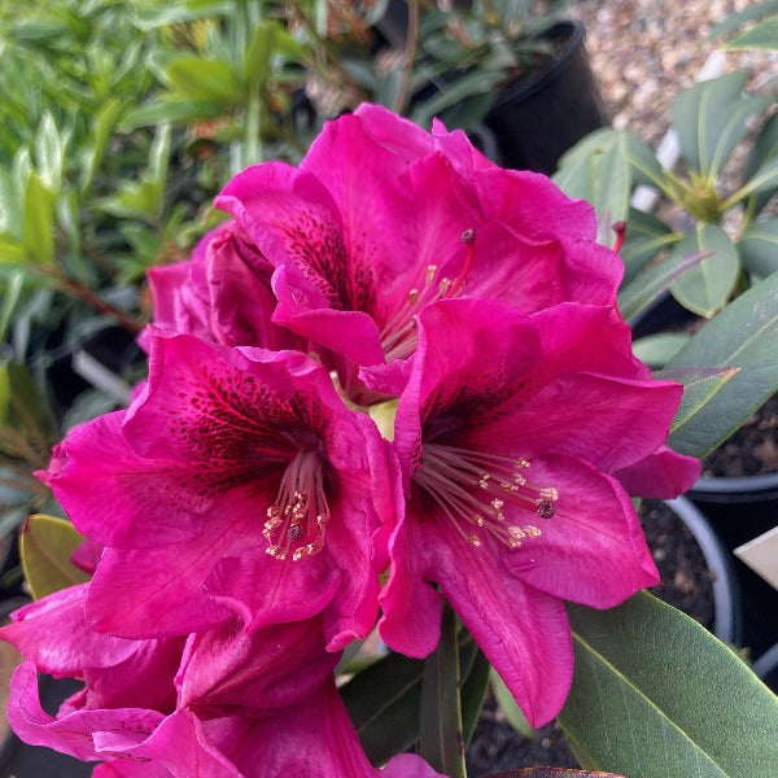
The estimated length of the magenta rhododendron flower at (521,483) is 3.2 inches.
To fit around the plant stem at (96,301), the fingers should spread 0.2 inches.
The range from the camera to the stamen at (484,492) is 10.6 inches.
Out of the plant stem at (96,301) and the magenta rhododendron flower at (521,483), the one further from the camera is the plant stem.
